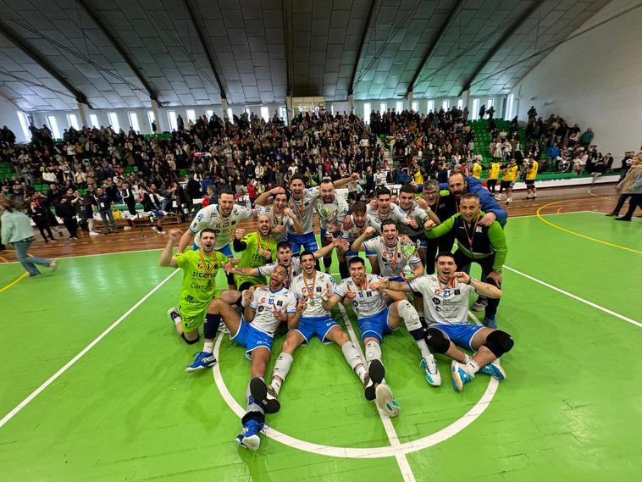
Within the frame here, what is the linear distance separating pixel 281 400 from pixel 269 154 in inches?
745

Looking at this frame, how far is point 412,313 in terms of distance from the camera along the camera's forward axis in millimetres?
3951

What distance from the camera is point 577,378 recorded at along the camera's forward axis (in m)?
3.64

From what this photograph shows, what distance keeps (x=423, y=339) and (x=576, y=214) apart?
469 inches

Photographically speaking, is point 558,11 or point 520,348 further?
point 558,11

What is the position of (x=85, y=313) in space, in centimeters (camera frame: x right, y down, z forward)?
(-509, 156, 616)

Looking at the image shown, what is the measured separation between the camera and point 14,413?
3635 millimetres

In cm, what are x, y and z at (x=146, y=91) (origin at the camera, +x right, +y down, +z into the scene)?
(-1544, -1324, 2514)

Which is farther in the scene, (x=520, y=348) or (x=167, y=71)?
(x=167, y=71)

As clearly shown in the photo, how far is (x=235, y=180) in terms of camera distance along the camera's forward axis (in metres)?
18.3

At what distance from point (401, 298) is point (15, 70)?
32626mm

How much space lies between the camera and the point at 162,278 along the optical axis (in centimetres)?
792

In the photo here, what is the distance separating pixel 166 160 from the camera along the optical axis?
64.7 feet

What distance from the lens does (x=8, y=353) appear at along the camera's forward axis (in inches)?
193

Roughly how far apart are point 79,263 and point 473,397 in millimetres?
11906

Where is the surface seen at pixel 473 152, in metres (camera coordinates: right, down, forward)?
(12.78, -7.37, 23.81)

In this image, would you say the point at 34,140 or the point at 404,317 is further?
the point at 34,140

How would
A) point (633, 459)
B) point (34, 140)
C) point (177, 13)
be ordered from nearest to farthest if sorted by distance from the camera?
1. point (633, 459)
2. point (177, 13)
3. point (34, 140)

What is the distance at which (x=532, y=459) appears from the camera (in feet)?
8.96

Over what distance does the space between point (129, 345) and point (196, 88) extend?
89.0ft

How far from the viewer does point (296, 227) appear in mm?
5984

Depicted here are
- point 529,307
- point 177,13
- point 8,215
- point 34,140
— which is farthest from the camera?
point 34,140

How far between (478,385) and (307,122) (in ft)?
78.0
